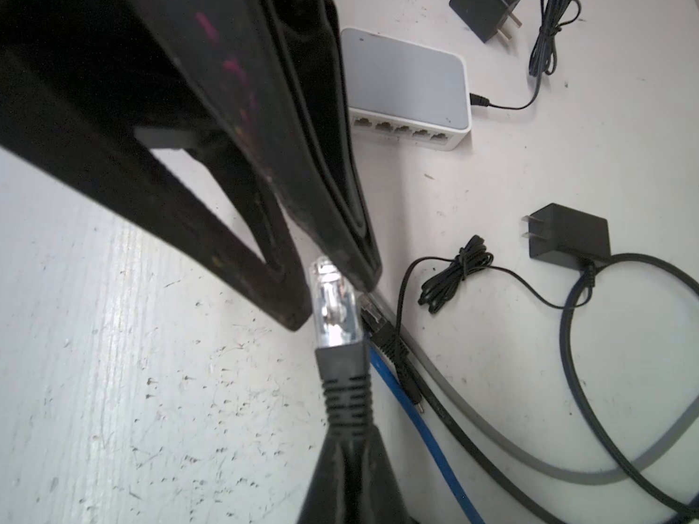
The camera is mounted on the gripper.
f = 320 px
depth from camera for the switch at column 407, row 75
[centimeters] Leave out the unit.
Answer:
22.9
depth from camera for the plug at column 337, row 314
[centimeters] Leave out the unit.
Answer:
8.5
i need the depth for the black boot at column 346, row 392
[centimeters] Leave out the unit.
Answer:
8.0
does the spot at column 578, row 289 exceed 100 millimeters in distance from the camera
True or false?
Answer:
True
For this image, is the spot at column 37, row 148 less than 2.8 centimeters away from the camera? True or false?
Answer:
False
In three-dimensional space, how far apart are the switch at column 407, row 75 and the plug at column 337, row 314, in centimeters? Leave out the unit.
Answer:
20.7
